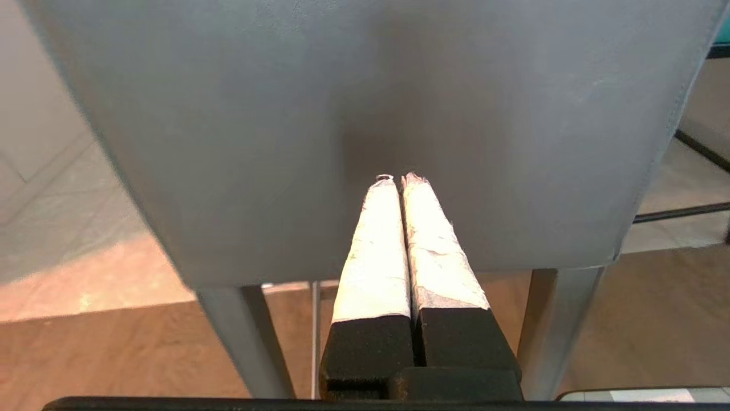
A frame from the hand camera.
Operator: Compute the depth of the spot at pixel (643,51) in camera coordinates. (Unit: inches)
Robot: 8
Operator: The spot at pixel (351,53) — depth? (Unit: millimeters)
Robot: 210
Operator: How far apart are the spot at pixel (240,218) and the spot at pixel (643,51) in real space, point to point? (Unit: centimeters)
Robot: 28
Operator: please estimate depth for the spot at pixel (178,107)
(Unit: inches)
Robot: 9
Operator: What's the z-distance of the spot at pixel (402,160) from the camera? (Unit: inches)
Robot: 10
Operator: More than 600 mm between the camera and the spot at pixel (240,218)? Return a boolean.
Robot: False
